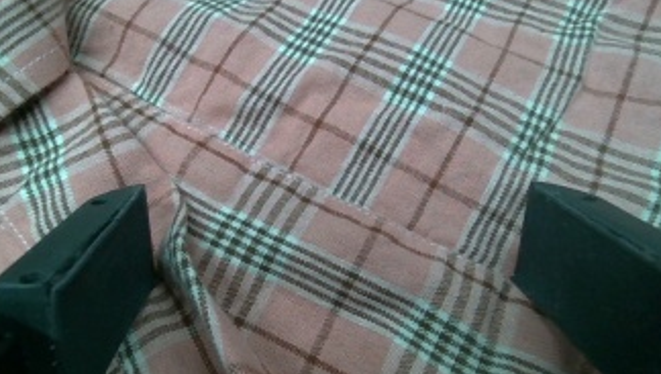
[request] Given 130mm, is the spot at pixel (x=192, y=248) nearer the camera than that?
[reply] Yes
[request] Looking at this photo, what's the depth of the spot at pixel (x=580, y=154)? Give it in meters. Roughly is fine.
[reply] 0.12m
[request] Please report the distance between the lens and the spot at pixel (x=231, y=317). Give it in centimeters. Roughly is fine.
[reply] 8cm
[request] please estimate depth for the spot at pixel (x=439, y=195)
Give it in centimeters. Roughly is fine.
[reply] 11cm
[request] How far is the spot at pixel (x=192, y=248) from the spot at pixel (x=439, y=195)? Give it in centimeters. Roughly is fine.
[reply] 6cm
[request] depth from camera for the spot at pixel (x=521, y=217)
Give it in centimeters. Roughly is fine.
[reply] 11cm
